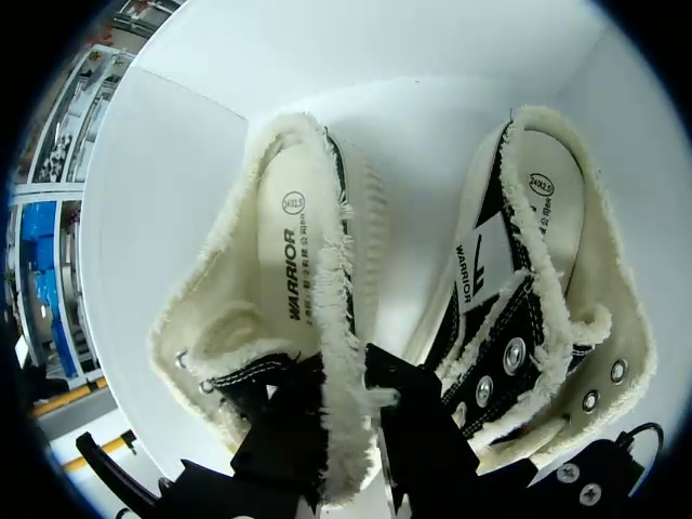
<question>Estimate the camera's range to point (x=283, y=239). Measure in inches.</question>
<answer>roughly 4.2 inches</answer>
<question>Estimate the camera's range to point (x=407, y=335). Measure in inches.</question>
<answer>roughly 5.6 inches</answer>
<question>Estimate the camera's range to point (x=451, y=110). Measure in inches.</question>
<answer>roughly 4.7 inches</answer>
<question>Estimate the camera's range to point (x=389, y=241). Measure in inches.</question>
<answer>roughly 5.6 inches</answer>
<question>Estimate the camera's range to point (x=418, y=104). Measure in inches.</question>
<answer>roughly 5.0 inches</answer>
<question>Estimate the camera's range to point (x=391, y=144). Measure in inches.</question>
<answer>roughly 5.3 inches</answer>
